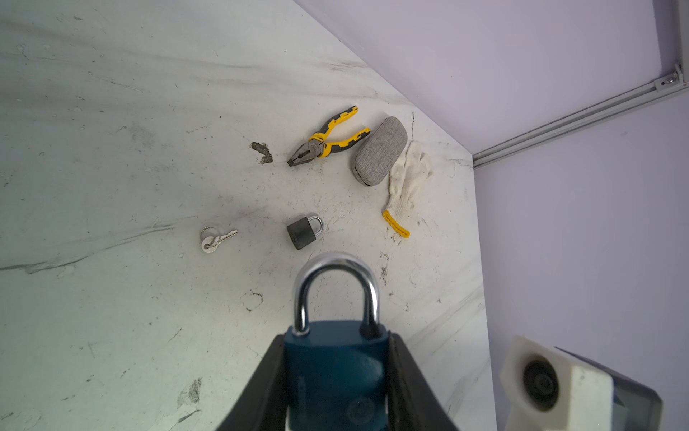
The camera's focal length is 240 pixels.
> The table at [112, 149] and the gray case at [379, 151]: which one is nearer to the camera?
The table
> Find which of the small gray padlock at [304, 230] and the yellow-handled pliers at [323, 134] lies farther from the camera.
The yellow-handled pliers
> Across, is the small gray padlock at [304, 230] bigger than 8cm?
Nope
> Distance from the white glove at [408, 178] to the small gray padlock at [304, 230]? Measure in cm. A rough figure will do.
25cm
